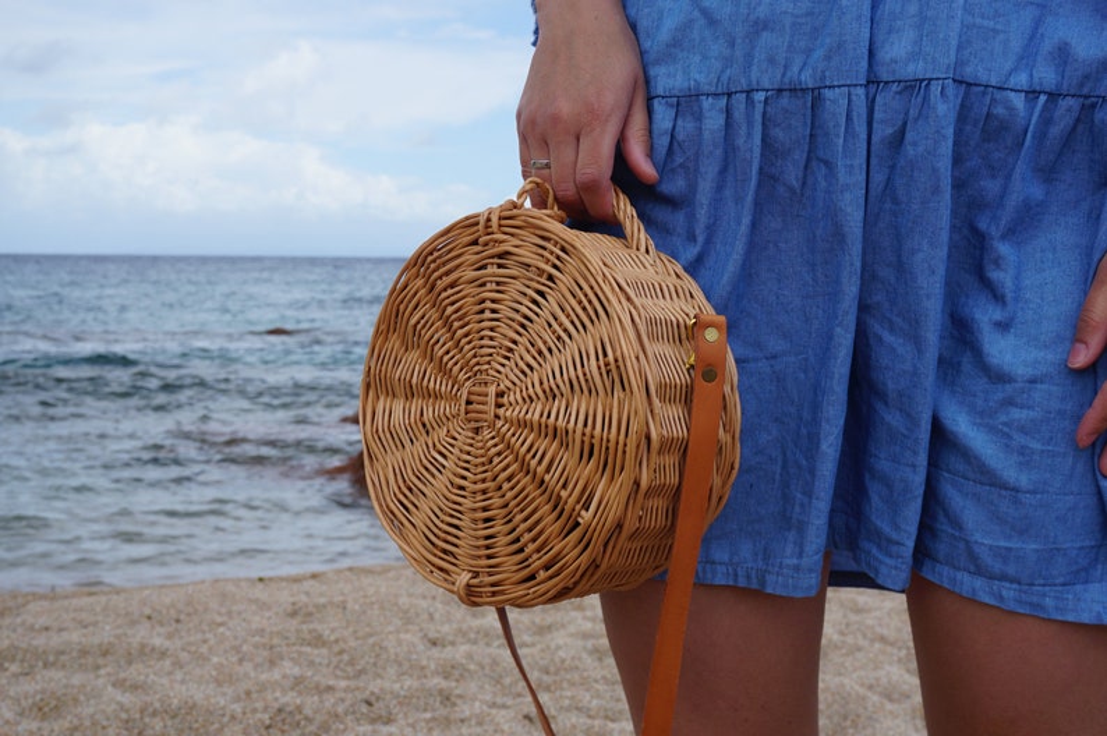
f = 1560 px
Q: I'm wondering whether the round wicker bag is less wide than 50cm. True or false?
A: true
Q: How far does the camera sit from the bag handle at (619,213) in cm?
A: I'd say 90.3cm.
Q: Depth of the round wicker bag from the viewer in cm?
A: Close to 84.3cm.
